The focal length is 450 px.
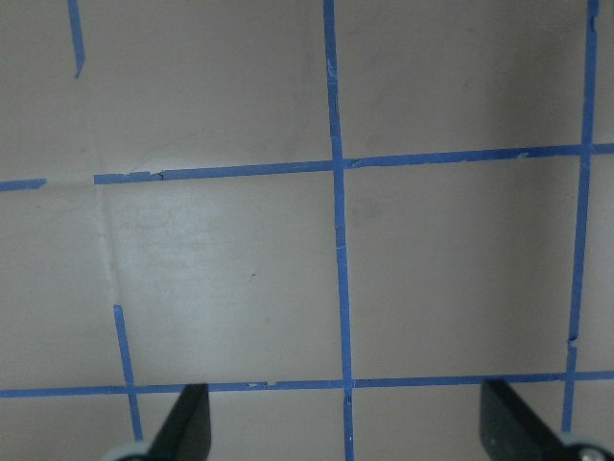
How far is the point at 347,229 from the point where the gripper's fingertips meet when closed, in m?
0.303

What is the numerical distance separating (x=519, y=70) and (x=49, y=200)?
1.593 ft

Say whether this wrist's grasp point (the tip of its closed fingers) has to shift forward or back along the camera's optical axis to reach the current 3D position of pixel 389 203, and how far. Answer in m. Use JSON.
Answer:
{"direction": "forward", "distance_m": 0.289}

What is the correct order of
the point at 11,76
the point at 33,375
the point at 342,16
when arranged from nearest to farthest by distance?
the point at 342,16, the point at 11,76, the point at 33,375

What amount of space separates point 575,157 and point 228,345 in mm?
402

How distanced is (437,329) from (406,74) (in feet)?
0.860

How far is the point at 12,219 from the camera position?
472 millimetres

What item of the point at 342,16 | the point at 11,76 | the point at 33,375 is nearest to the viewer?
the point at 342,16

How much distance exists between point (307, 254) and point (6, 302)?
0.340 metres

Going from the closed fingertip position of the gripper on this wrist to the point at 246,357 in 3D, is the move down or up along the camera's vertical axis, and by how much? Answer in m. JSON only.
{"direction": "down", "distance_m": 0.082}

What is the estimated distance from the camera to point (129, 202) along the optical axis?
1.516ft

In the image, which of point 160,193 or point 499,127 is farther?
point 160,193

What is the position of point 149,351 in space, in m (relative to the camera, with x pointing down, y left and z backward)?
(0.134, 0.178, -0.496)

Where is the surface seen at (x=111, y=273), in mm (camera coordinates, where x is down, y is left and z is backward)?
(46, 212, -479)

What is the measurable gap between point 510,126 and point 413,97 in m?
0.098

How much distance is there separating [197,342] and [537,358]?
0.367 meters

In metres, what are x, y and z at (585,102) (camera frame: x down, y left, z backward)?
(-0.121, -0.261, -0.419)

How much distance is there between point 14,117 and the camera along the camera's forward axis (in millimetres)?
450

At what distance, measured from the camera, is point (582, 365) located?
47.3 cm

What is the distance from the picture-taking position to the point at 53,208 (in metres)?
0.468

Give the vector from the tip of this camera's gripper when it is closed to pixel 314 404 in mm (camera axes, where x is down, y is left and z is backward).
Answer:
(137, 6, -339)

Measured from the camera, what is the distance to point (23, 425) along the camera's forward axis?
1.721 ft

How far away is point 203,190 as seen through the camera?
45.5cm

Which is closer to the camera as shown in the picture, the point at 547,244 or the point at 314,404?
the point at 547,244

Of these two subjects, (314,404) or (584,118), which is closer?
(584,118)

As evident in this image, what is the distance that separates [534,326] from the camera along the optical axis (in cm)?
46.7

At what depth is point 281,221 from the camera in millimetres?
458
